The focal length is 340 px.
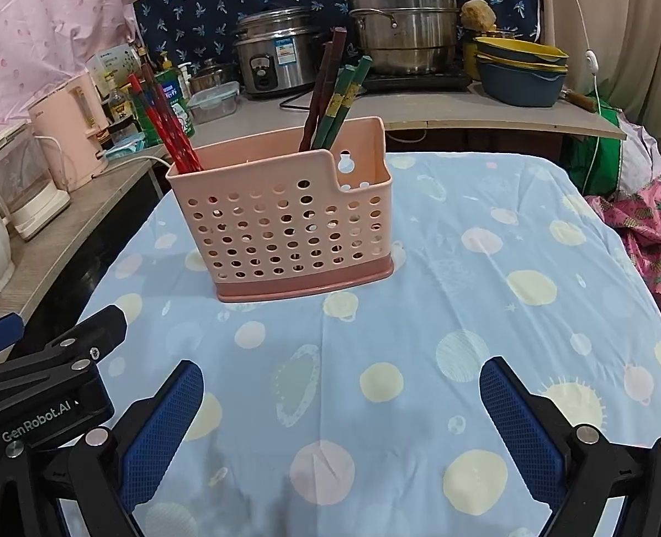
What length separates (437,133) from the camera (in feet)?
2.192

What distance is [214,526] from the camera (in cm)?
18.3

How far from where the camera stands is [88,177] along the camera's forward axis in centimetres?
62.8

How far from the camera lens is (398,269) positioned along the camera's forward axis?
1.135 feet

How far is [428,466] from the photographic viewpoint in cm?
20.1

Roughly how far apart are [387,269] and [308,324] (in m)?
0.099

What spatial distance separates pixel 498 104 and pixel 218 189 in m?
0.693

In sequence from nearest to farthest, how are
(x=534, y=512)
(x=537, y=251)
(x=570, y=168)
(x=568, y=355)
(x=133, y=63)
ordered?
(x=534, y=512)
(x=568, y=355)
(x=537, y=251)
(x=570, y=168)
(x=133, y=63)

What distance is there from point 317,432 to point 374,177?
0.774 feet

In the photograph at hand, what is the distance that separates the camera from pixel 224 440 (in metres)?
0.236

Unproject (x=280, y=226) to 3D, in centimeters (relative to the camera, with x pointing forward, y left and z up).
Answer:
(28.6, 4.2, 3.5)

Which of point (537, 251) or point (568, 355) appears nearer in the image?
point (568, 355)

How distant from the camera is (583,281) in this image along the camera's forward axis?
291 millimetres

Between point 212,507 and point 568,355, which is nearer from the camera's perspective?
point 212,507

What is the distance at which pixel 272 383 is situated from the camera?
270 mm

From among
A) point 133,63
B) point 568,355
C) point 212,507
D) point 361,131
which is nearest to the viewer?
point 212,507

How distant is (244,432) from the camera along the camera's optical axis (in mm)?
240

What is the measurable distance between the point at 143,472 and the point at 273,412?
7.80 inches

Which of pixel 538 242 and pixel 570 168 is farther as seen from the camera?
pixel 570 168

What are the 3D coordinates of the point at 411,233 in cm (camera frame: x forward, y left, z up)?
(38.4, -9.3, 4.0)

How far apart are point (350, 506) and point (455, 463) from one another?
7.8cm

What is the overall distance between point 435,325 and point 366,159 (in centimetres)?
16.7

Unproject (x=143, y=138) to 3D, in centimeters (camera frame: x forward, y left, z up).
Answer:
(73.3, 47.6, 32.7)
